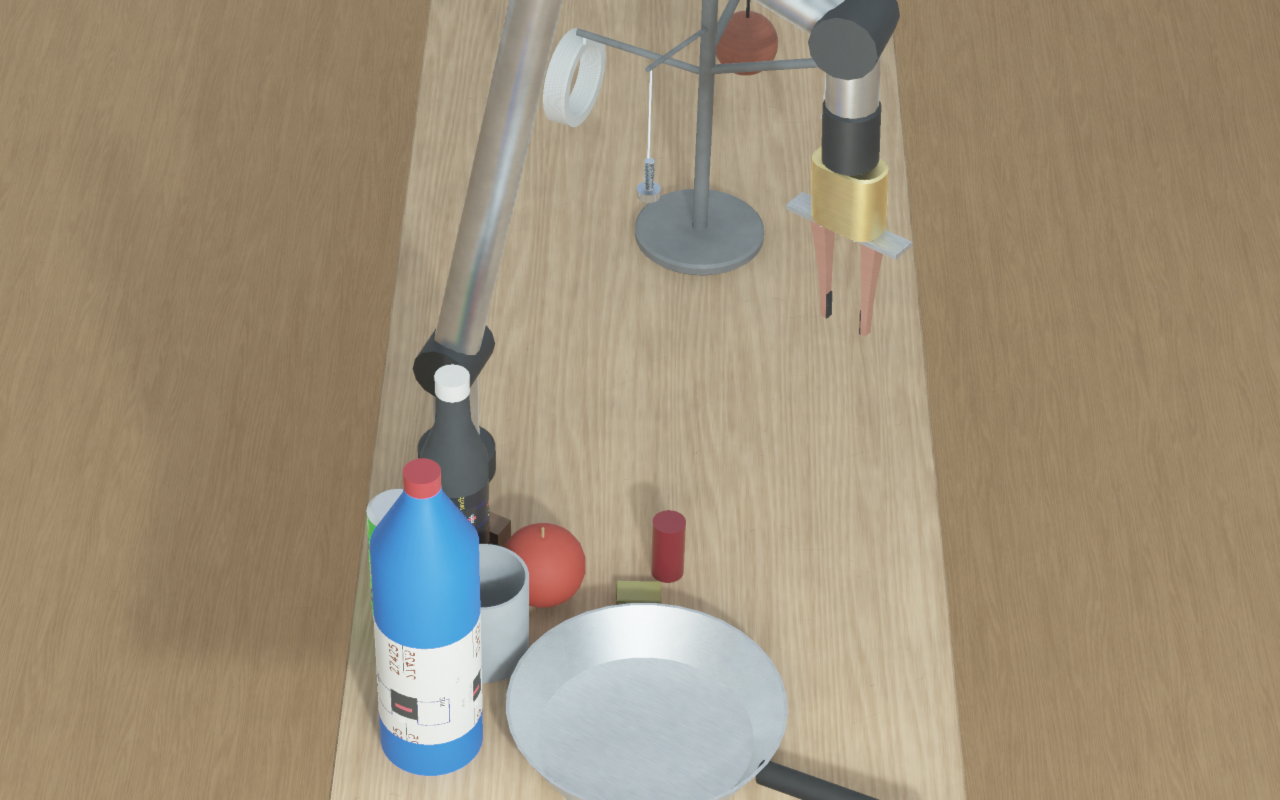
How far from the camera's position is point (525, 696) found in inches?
95.51

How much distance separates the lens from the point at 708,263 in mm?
2902

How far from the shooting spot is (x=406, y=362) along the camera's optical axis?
2.795 m

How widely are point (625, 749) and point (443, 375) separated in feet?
1.170

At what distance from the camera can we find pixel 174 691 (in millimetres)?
3294

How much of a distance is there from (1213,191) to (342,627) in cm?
148.7

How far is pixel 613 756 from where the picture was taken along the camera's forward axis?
240.8 cm

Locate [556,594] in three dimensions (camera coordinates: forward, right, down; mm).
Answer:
(2508, -74, 173)

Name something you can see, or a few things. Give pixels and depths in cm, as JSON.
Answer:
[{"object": "block", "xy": [638, 592], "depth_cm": 254.3}, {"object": "bolt", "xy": [648, 187], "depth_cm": 275.8}]

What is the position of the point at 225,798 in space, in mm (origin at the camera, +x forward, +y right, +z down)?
(3174, -466, 448)

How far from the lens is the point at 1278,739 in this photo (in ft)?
10.753

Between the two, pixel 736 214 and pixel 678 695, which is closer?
pixel 678 695

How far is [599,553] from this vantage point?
102.31 inches

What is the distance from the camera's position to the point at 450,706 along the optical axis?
7.681 feet

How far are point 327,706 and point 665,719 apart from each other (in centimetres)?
92.9

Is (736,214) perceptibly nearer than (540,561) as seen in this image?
No

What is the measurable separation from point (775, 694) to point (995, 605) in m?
1.059

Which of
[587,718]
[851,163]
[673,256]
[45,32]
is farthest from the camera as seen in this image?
[45,32]
